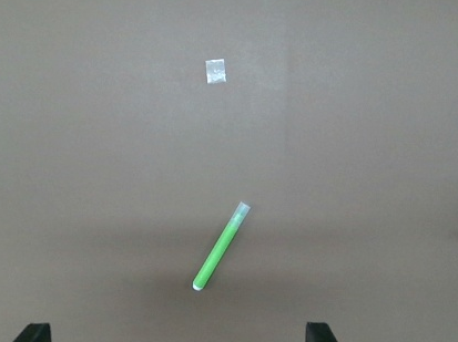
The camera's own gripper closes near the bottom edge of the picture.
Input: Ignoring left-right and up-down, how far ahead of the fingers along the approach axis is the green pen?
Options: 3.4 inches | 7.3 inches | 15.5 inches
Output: 15.5 inches
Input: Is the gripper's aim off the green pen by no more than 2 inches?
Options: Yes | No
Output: No
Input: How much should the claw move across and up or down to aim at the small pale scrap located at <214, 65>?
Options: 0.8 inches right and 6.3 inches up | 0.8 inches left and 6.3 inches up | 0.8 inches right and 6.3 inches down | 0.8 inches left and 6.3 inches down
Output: 0.8 inches right and 6.3 inches up
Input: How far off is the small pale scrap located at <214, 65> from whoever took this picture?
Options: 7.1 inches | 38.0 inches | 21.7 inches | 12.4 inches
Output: 21.7 inches
